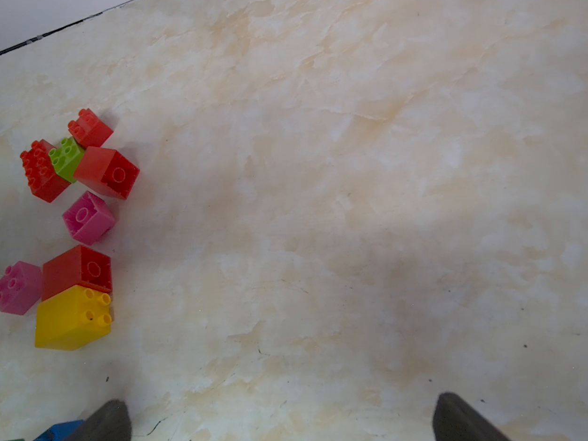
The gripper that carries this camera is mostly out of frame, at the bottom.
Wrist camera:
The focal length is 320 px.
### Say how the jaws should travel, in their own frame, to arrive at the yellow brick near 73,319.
15.4 centimeters left, then 6.7 centimeters down, then 11.8 centimeters forward

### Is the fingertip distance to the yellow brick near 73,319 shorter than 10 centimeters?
nope

